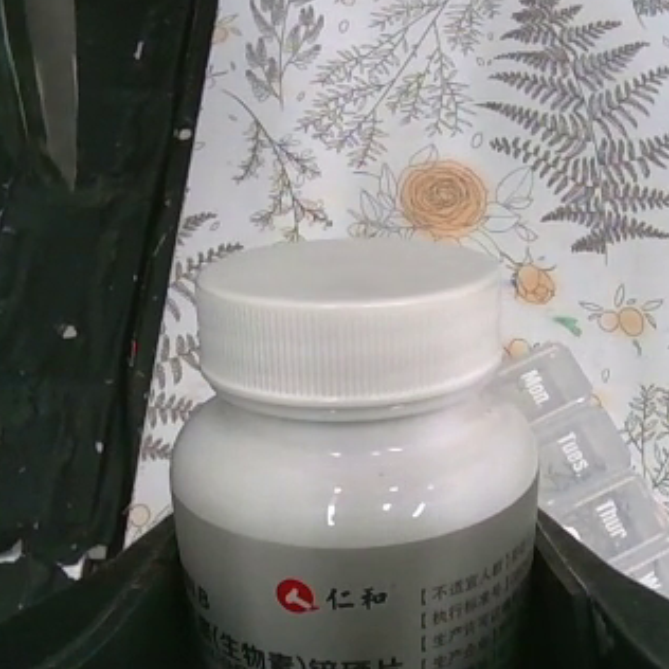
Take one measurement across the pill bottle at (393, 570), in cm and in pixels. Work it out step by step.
True size: about 4.4 cm
Opposite edges: (187, 570), (528, 570)
Size in the image = 528 - 187 = 341 px
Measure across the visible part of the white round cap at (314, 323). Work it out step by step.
True size: about 3.6 cm
Opposite edges: (200, 323), (498, 323)
Size in the image = 498 - 200 = 298 px
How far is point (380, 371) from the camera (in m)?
0.09
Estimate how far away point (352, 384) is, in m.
0.09
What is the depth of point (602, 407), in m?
0.34
